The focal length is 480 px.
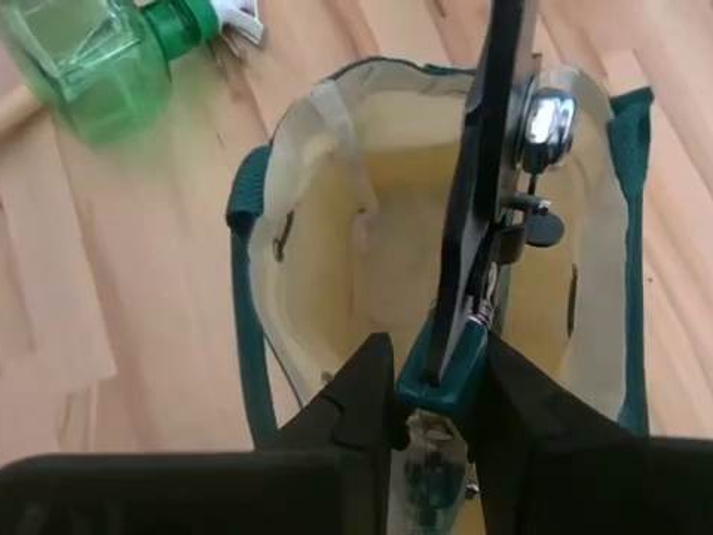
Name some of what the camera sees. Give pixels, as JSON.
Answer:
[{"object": "shears", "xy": [490, 223]}]

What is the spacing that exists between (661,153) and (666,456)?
332 mm

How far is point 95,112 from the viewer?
0.977 feet

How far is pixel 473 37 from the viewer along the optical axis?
331 mm

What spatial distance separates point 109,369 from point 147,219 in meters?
0.099

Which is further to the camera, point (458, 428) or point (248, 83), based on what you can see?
point (248, 83)

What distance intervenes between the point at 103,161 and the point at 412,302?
231 mm

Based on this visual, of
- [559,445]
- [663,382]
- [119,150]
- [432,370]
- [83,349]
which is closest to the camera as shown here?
[559,445]

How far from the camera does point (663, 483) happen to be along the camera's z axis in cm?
3.8

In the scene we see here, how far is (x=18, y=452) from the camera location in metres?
0.305

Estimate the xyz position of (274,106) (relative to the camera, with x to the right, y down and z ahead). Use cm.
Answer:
(-5.6, -11.1, 33.4)

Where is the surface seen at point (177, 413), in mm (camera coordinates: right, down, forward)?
(-110, 90, 301)

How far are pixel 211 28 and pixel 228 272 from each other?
16.1cm

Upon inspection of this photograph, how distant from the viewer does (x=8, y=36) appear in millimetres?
267

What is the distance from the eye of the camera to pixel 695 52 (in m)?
0.316

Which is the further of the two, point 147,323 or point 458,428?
point 147,323

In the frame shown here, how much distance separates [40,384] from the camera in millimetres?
312

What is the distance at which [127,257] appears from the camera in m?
0.322
